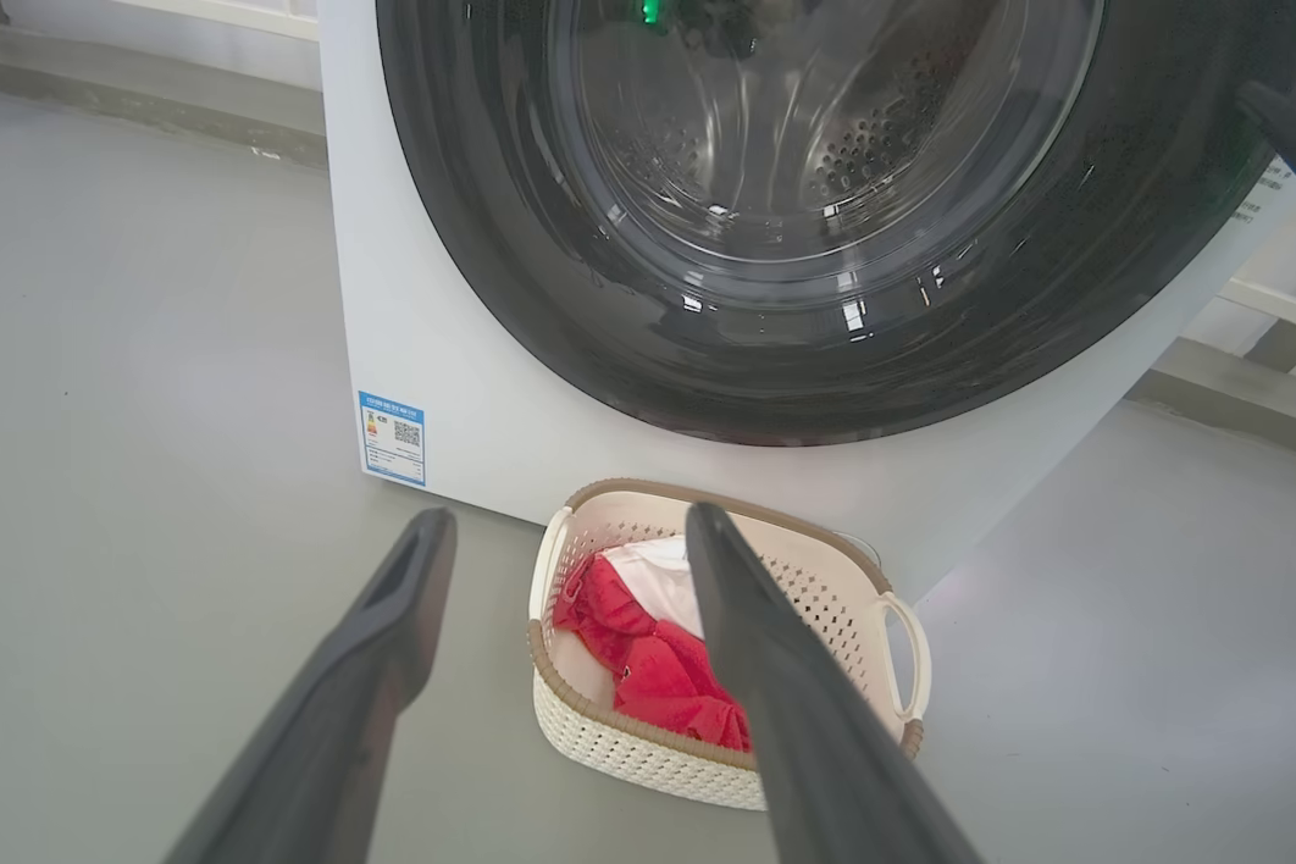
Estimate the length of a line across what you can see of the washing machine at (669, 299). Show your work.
Physical size ≈ 60.0 cm
Endpoints: (343, 299), (1207, 299)
Apparent size = 1207 - 343 = 864 px
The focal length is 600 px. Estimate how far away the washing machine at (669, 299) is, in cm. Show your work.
Distance from the camera = focal length × physical size / apparent size = 600 × 60.0 / 864 = 41.7 cm
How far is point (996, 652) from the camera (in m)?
0.629
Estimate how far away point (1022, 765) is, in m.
0.536
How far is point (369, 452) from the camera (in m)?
0.628
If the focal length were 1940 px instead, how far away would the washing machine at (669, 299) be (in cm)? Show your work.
Distance from the camera = focal length × physical size / apparent size = 1940 × 60.0 / 864 = 134.7 cm
